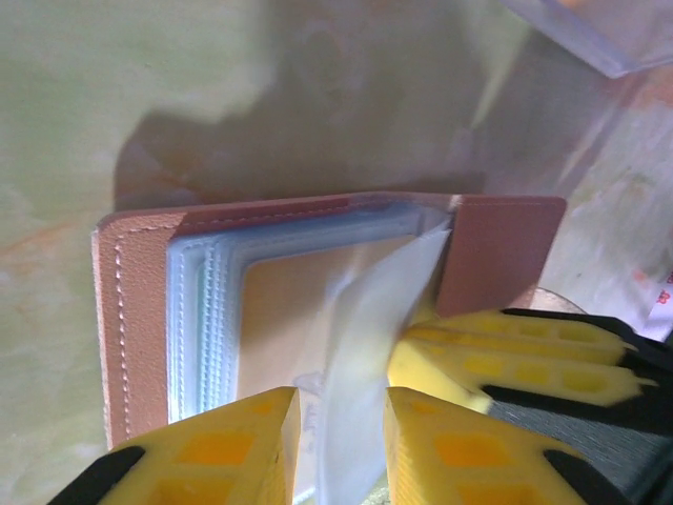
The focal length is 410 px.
Estimate the camera's range to the card holder at (131, 316). 8.1 cm.
How far away from the viewer does the surface at (363, 448) sit? 14.3 cm.
If I'm looking through this camera, how far away is the surface at (526, 31)? 13.1 cm.
What distance is there between the surface at (2, 218) and the surface at (488, 215)? 12.8 cm.
How far away from the viewer does the surface at (631, 431) sit? 8.3 cm.
What's the distance from my viewpoint to the surface at (426, 277)? 13.1 cm.
Checking: how far is the surface at (2, 218) from my camera right now? 6.6 cm.
Depth of the surface at (390, 95) from the viewer? 10.6 cm.
